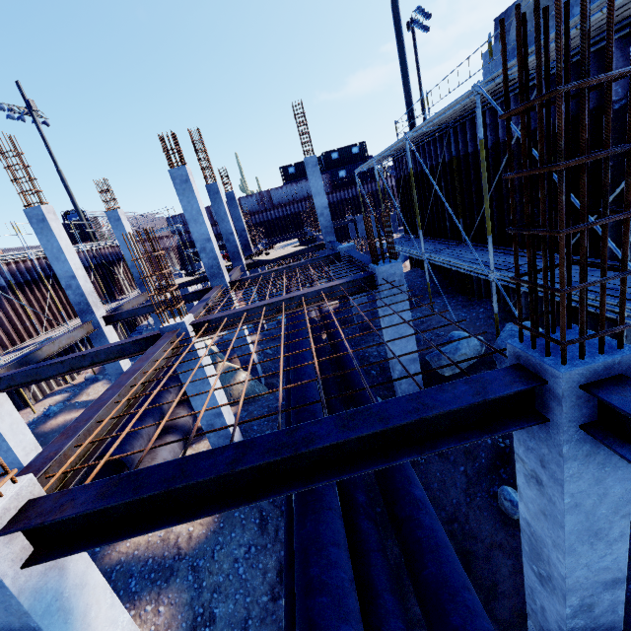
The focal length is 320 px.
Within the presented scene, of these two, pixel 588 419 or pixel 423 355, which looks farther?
pixel 423 355

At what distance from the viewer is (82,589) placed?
298 cm

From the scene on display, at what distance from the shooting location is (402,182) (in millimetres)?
15969

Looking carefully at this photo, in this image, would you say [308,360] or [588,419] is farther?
[308,360]

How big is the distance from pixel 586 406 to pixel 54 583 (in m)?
4.62

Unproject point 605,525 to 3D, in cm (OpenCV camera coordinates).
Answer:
(256, 185, 278)

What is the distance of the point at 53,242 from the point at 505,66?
44.4ft

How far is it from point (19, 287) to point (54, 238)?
25.5 ft

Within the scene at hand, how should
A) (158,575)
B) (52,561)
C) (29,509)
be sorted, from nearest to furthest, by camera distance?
(29,509), (52,561), (158,575)

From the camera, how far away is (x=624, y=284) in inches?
85.6

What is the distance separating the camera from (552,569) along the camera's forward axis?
123 inches

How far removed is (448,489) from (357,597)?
397 centimetres

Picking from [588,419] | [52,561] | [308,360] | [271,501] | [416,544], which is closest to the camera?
[588,419]

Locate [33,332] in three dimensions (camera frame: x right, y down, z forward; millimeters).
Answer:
(-14066, 859, 15711)

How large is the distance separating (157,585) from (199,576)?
2.48ft

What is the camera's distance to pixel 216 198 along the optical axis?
50.9 feet

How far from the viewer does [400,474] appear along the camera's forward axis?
5.17 metres

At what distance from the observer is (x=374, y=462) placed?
2.58 meters

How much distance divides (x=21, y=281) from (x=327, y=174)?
34.1 metres

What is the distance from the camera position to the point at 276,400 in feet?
34.5

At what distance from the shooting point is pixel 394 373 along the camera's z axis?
8062 millimetres

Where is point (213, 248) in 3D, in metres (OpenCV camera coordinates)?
(-3.69, -2.40, 11.40)
